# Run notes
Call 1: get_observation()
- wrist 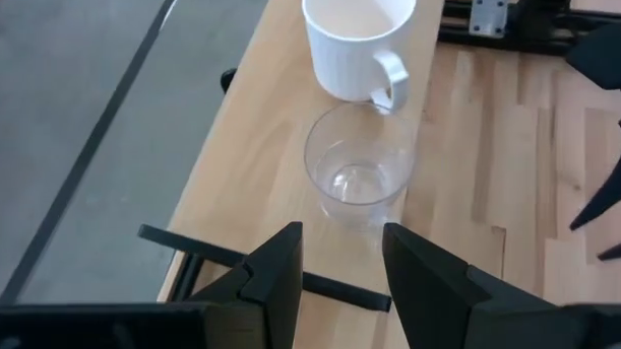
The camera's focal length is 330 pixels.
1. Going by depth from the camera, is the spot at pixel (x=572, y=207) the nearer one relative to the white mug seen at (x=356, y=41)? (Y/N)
N
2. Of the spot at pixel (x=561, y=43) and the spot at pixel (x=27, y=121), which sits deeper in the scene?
The spot at pixel (x=27, y=121), by depth.
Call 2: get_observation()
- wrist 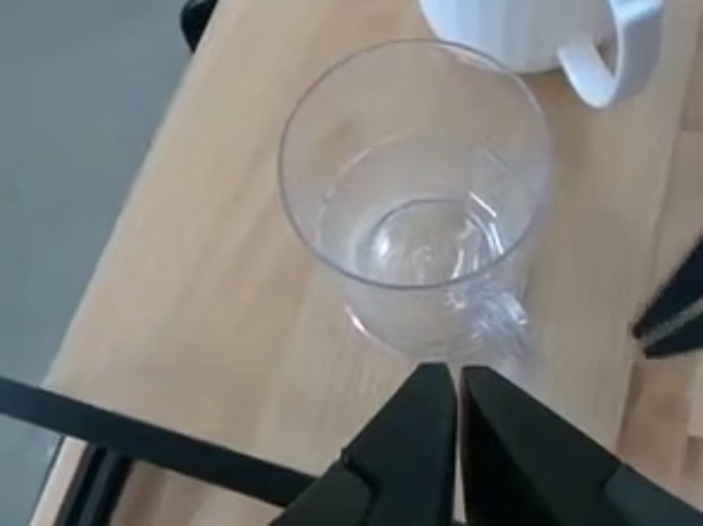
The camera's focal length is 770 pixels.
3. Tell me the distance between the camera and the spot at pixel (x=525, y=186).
Estimated at 28.1 centimetres.
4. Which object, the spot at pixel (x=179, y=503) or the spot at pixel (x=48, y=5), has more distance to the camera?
the spot at pixel (x=48, y=5)
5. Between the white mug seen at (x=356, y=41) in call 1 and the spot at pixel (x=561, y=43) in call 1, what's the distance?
They're about 41.7 centimetres apart.
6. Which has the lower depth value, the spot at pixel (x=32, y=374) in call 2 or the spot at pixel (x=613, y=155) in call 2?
I'd say the spot at pixel (x=613, y=155) in call 2.
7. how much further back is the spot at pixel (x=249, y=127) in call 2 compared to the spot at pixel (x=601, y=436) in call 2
About 6.3 centimetres.
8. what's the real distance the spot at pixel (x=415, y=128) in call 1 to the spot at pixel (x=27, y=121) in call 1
Roughly 209.5 centimetres.
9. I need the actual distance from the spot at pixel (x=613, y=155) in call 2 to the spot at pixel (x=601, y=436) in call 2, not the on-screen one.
About 10.3 centimetres, straight-line.
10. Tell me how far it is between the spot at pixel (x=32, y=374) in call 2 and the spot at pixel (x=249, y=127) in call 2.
Just about 121.9 centimetres.
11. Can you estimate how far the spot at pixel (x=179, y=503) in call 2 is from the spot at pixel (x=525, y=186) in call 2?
About 25.1 centimetres.
